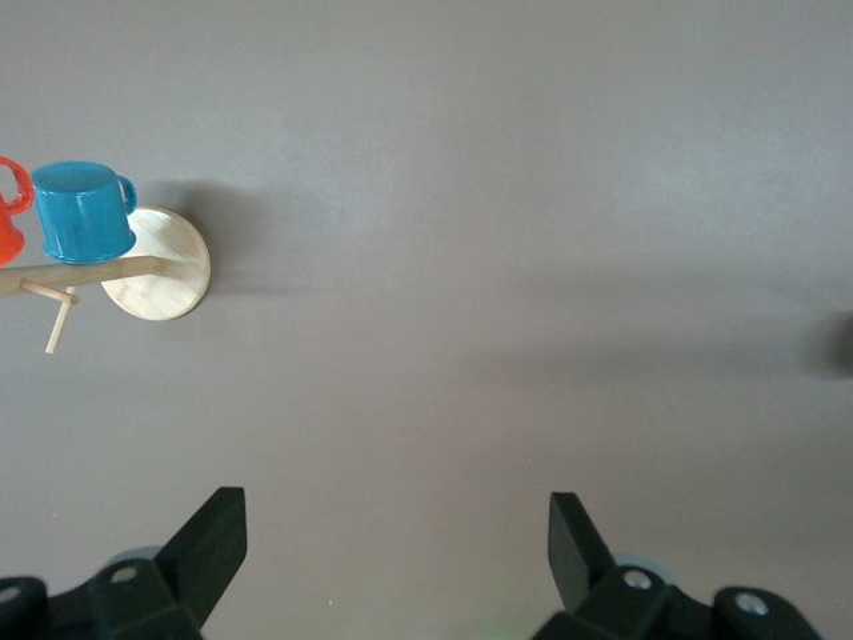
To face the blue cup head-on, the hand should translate 28.3 centimeters to the left and 14.2 centimeters up.
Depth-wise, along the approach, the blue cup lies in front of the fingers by 28.3 centimeters.
